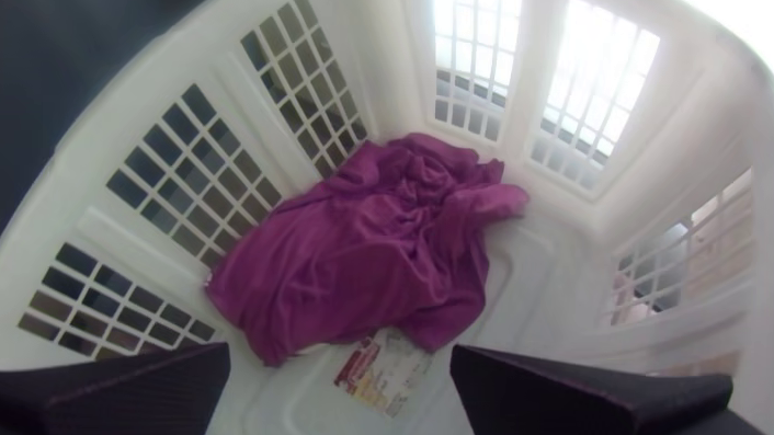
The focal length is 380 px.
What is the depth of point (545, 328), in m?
0.289
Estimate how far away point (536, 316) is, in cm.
29.6
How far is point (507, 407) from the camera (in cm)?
7.7
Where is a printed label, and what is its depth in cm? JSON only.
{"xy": [387, 375], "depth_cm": 30.9}
